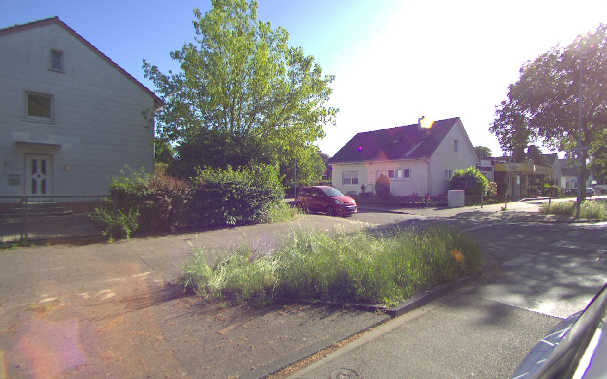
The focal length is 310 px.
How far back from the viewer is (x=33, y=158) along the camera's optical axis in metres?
14.1

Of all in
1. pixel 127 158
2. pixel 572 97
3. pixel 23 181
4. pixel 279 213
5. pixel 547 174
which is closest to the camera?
pixel 279 213

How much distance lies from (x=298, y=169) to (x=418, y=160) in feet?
42.2

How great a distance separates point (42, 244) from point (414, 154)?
2337 cm

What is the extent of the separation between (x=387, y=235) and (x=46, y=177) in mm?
15339

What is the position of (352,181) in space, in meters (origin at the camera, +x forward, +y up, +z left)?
(30.48, 0.43, -5.14)

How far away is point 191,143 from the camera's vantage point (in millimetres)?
12516

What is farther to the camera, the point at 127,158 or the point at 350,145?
the point at 350,145

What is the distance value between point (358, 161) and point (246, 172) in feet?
59.1

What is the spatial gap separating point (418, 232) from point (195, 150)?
924 cm

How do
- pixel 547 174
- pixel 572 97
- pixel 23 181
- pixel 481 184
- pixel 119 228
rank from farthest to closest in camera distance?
1. pixel 547 174
2. pixel 481 184
3. pixel 572 97
4. pixel 23 181
5. pixel 119 228

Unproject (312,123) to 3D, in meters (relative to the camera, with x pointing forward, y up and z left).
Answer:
(17.39, 3.33, -0.71)

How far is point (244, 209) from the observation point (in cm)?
1018

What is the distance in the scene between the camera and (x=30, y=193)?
14.0 meters

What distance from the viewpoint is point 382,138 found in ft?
100

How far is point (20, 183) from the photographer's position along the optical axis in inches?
538

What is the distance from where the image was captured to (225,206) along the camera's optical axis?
32.1ft

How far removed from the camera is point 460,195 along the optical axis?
20875 mm

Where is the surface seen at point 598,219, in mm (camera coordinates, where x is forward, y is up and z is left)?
(14961, -1515, -14256)

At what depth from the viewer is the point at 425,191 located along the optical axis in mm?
24537

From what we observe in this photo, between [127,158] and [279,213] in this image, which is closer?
[279,213]

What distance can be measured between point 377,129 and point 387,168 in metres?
7.25

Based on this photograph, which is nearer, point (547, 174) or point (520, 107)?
point (520, 107)
